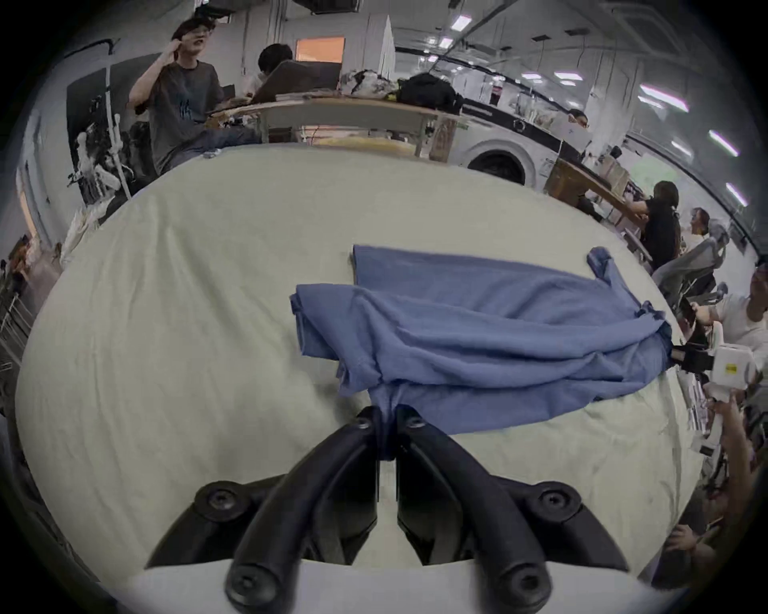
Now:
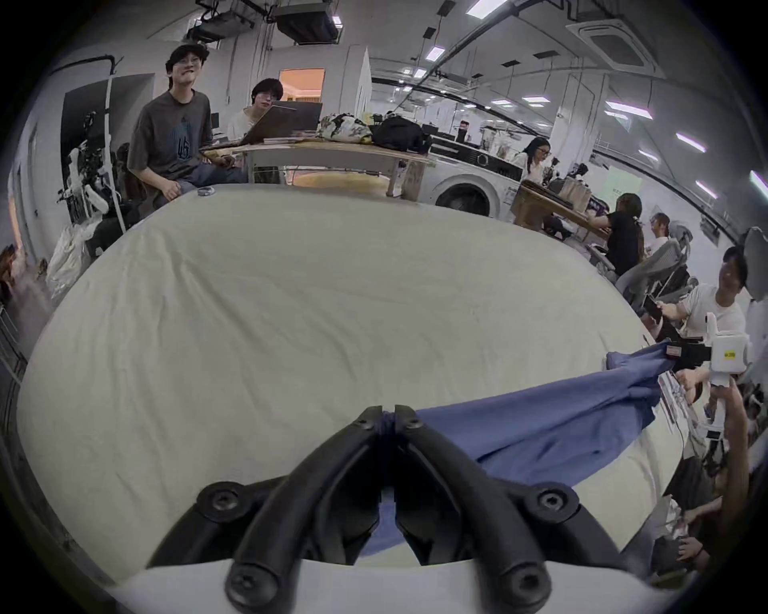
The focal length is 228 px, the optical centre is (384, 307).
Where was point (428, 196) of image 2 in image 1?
[458, 161]
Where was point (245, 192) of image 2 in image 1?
[255, 151]
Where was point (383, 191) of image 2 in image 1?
[409, 154]
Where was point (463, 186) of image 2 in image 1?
[496, 152]
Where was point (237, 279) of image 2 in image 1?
[226, 241]
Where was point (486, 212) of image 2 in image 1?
[521, 182]
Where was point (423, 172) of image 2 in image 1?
[454, 134]
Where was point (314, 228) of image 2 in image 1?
[327, 183]
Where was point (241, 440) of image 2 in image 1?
[206, 458]
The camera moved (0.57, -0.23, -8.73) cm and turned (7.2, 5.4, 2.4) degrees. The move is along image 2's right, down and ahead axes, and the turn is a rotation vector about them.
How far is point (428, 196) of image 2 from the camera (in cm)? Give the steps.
Same point in image 1: (458, 161)
Lens distortion: too large to triangulate
Depth by eye ≈ 113.2 cm
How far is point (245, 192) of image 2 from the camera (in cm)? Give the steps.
Same point in image 1: (255, 151)
Lens distortion: too large to triangulate
Depth by eye ≈ 65.0 cm
